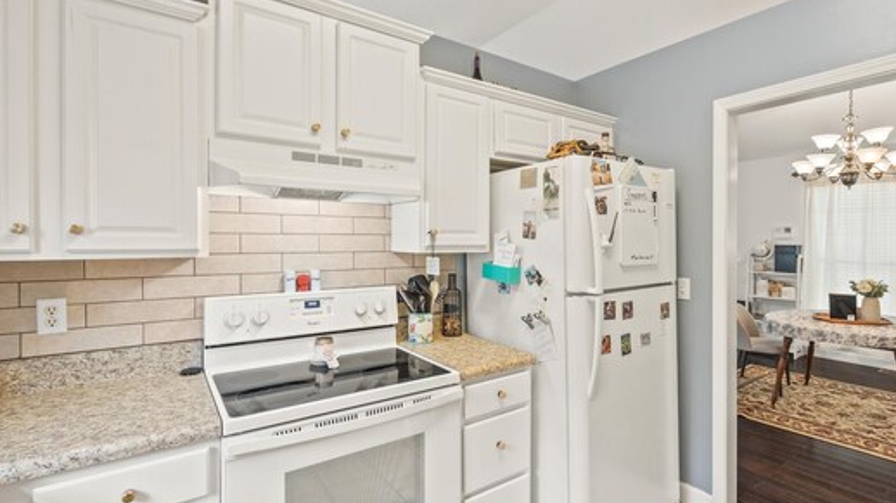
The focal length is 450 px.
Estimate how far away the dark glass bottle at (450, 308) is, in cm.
238.5
